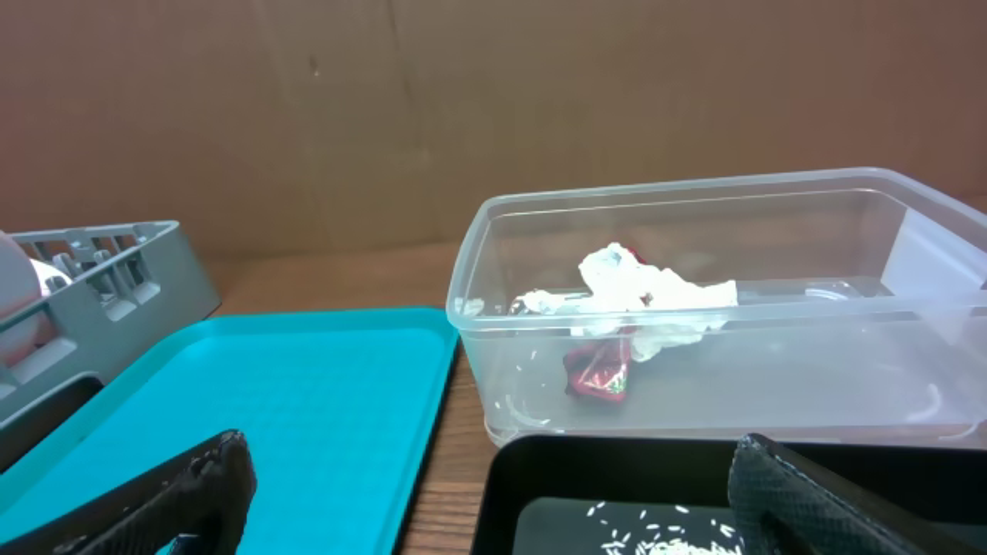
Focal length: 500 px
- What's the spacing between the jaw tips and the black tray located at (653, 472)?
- 8.1 in
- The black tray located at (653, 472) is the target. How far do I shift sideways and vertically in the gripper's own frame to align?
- 3.4 in right, 5.3 in down
